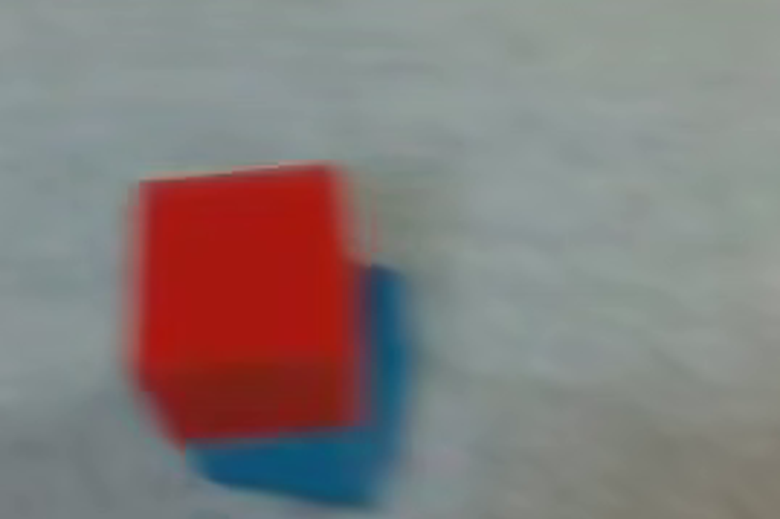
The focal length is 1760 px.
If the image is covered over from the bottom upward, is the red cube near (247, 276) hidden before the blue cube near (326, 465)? No.
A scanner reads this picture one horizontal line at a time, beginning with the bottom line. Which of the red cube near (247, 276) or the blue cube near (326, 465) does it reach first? The blue cube.
